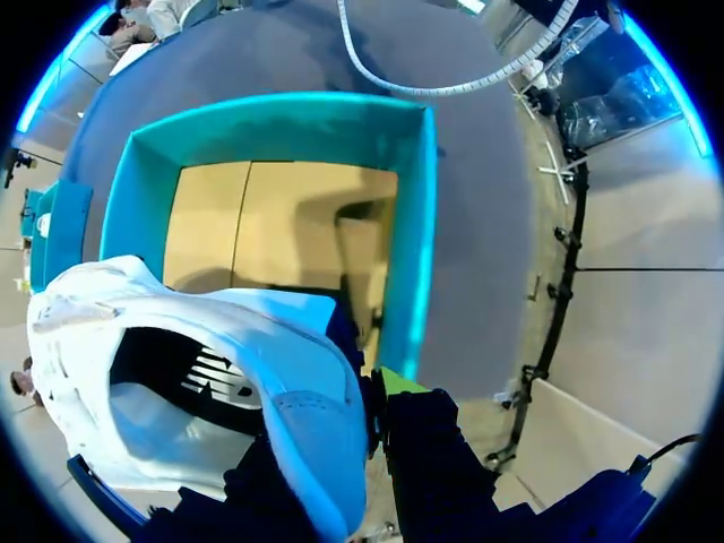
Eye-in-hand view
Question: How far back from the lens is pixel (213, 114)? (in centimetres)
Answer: around 17.3 centimetres

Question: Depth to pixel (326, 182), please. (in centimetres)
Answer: around 30.4 centimetres

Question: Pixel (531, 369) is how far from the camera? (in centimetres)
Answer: around 109.8 centimetres

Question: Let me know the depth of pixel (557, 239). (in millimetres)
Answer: around 1120 millimetres

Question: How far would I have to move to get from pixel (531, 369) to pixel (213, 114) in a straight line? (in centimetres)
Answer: around 167.5 centimetres

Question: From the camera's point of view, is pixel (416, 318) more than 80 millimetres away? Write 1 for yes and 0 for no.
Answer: 1

